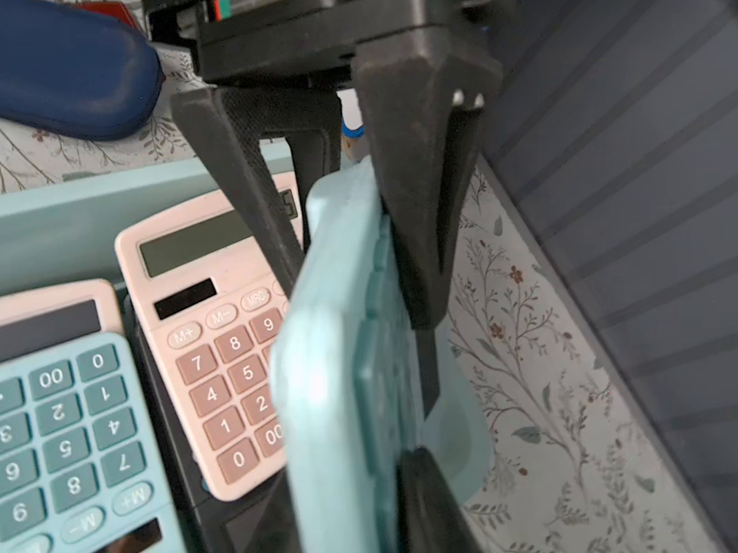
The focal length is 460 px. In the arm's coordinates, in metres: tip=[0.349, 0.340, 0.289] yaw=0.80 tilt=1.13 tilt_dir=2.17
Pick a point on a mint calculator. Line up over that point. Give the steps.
Mint calculator: at (6, 522)
Spot straight below the gripper: (221, 529)
Error right in the image ≈ -0.095 m
Error up in the image ≈ -0.001 m
Image right, in the arm's axes = (cos(yaw), sin(yaw)) = (cos(0.80), sin(0.80)) = (0.697, 0.717)
Image up, in the arm's axes = (-sin(yaw), cos(yaw)) = (-0.717, 0.697)
Move = error right · image right + error up · image up = -0.095 · (0.697, 0.717) + (-0.001) · (-0.717, 0.697) = (-0.065, -0.069) m
New position = tip + move = (0.349, 0.340) + (-0.065, -0.069) = (0.284, 0.271) m
Distance to move = √((-0.065)² + (-0.069)²) = 0.095 m
Already lined up (within 0.02 m)? 0.095 ≥ 0.02, so no
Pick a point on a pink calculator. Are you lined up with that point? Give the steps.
Pink calculator: at (203, 289)
Spot straight below the gripper: (221, 529)
Error right in the image ≈ -0.035 m
Error up in the image ≈ 0.105 m
Image right, in the arm's axes = (cos(yaw), sin(yaw)) = (cos(0.80), sin(0.80)) = (0.697, 0.717)
Image up, in the arm's axes = (-sin(yaw), cos(yaw)) = (-0.717, 0.697)
Move = error right · image right + error up · image up = -0.035 · (0.697, 0.717) + 0.105 · (-0.717, 0.697) = (-0.100, 0.048) m
New position = tip + move = (0.349, 0.340) + (-0.100, 0.048) = (0.249, 0.388) m
Distance to move = √((-0.100)² + 0.048²) = 0.111 m
Lined up (within 0.02 m)? 0.111 ≥ 0.02, so no
